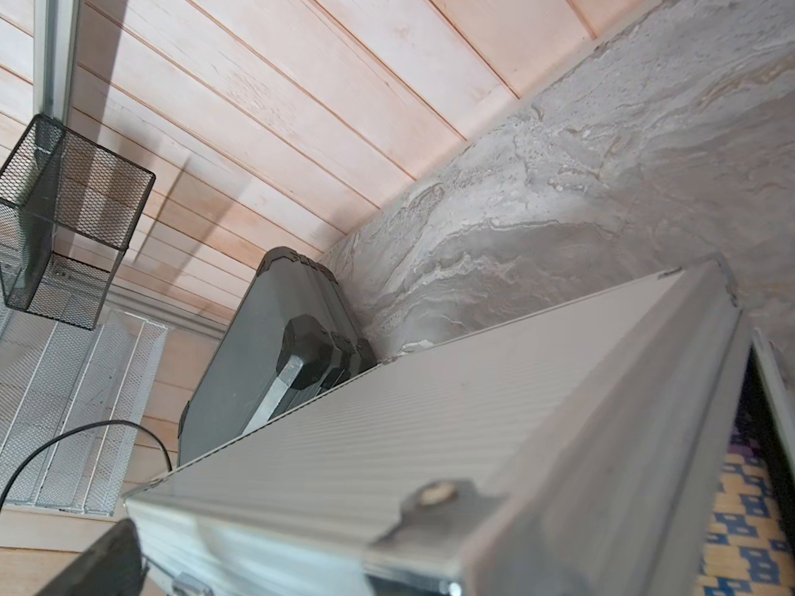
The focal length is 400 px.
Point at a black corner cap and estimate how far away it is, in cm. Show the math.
Position in the image: (309, 342)
Opposite edges: (281, 346), (332, 358)
Size in the image = sqrt((332 - 281)^2 + (358 - 346)^2) = 52 px
Actual size ≈ 4.9 cm
Depth = focal length * actual size / size in the image = 400 * 4.9 / 52 = 37.7 cm
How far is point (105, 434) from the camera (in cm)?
70.9
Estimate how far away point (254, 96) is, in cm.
44.0
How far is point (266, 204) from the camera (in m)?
0.585
